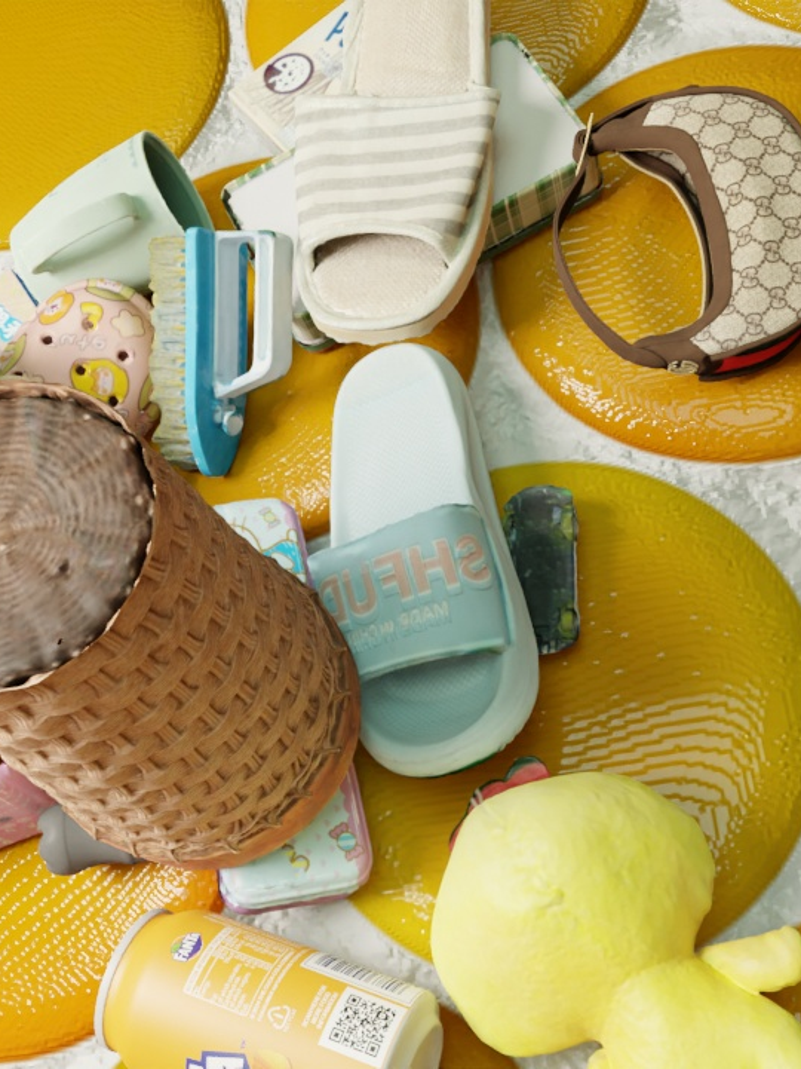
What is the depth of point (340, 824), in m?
0.664
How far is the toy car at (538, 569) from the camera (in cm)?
69.3
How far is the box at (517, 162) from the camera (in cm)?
79.9
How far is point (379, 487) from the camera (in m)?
0.644
